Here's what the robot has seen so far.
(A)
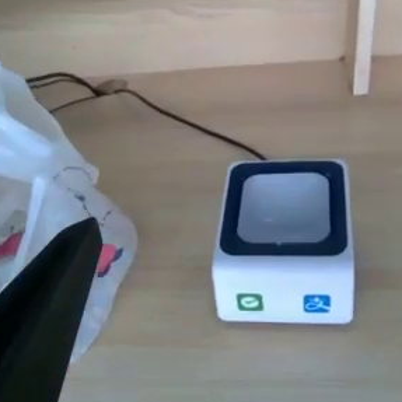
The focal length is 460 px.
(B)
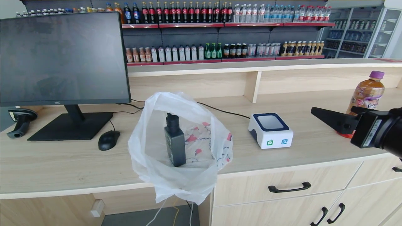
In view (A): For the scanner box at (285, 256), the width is 91 mm.
